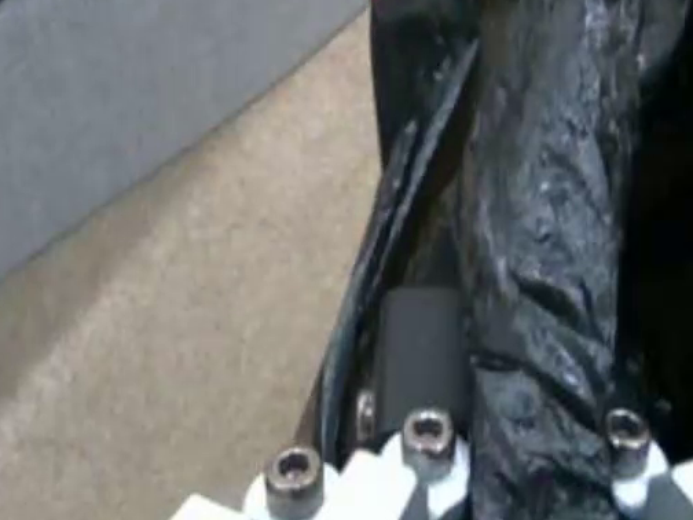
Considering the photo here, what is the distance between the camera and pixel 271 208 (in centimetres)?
62.9

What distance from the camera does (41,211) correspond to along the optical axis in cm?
54.4

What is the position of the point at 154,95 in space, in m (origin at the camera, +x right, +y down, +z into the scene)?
(-0.155, -0.101, 0.572)

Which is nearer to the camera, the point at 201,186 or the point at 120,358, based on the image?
the point at 120,358

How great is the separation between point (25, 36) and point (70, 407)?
0.656 ft

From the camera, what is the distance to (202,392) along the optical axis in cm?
53.5

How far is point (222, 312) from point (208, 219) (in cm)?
7.6

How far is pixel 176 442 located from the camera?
1.684ft

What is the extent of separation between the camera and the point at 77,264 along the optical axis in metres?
0.574

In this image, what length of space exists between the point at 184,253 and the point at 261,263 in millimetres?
65

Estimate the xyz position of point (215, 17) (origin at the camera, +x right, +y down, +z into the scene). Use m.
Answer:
(-0.108, -0.153, 0.581)

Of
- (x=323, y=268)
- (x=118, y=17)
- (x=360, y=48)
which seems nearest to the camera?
(x=118, y=17)

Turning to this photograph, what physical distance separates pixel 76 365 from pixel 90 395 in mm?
24

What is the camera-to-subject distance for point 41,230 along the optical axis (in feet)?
1.819

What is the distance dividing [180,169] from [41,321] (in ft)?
0.513

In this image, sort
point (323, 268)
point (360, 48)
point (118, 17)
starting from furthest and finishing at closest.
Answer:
point (360, 48)
point (323, 268)
point (118, 17)

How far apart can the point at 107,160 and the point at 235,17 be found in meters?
0.142

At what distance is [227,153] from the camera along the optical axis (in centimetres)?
65.2

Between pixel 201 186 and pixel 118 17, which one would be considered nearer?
pixel 118 17

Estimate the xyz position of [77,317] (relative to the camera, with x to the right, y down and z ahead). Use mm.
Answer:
(-209, 34, 552)

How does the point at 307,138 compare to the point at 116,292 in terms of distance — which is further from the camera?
the point at 307,138

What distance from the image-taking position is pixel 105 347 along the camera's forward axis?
0.543 meters

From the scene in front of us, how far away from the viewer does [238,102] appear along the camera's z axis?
66.6 cm
